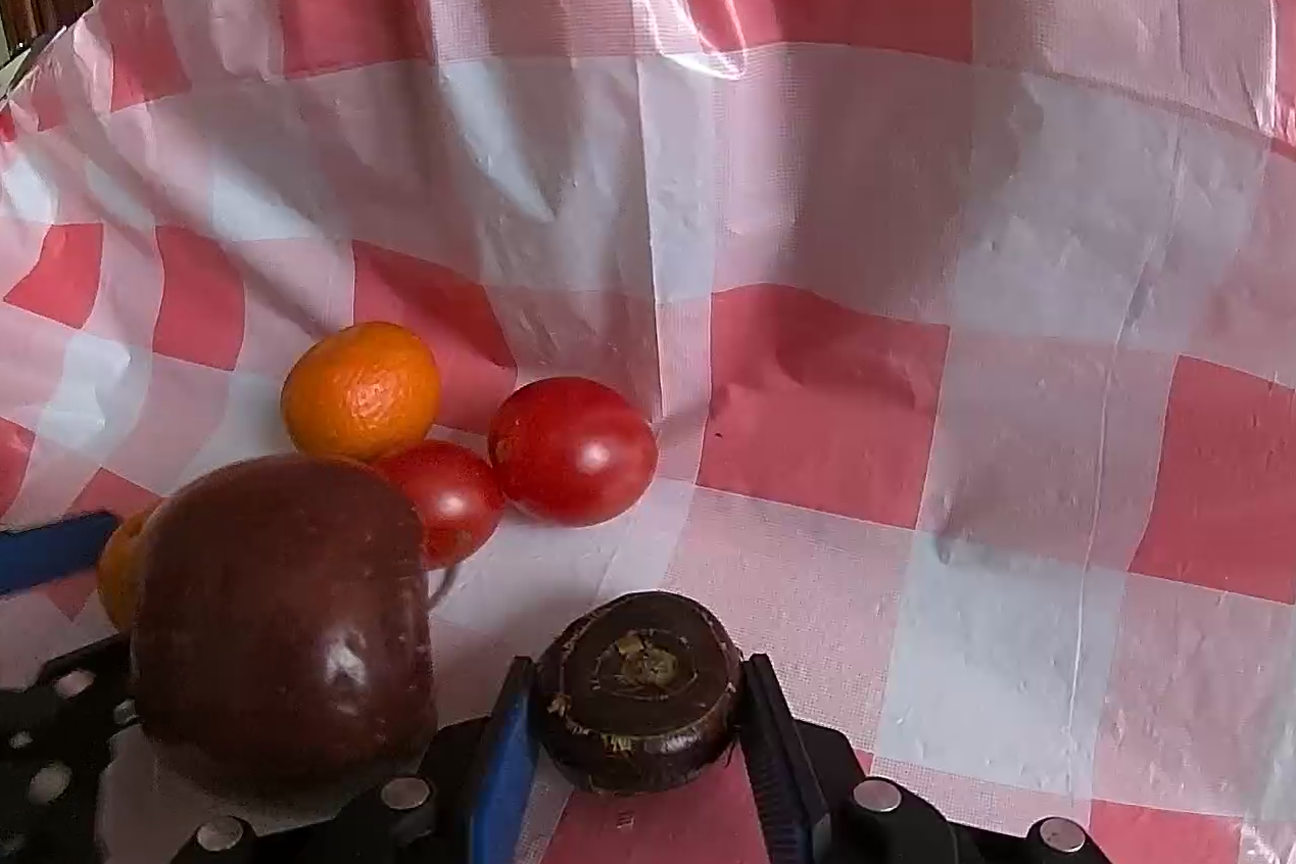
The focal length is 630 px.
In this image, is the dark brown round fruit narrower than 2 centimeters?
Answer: Nope.
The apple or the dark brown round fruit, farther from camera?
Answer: The dark brown round fruit.
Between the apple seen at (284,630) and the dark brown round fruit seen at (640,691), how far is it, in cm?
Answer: Approximately 5.9 centimeters.
